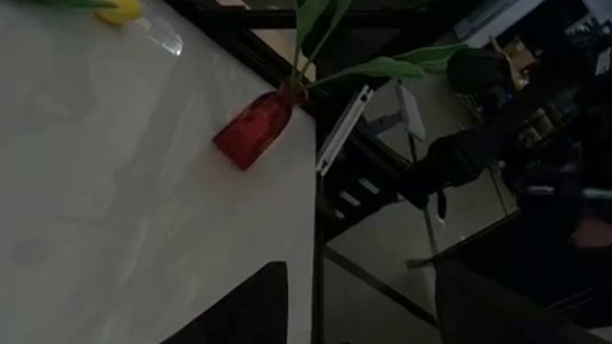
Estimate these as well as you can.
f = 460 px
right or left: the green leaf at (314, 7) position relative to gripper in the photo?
left
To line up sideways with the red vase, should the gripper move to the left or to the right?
left
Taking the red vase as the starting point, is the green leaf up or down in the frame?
up
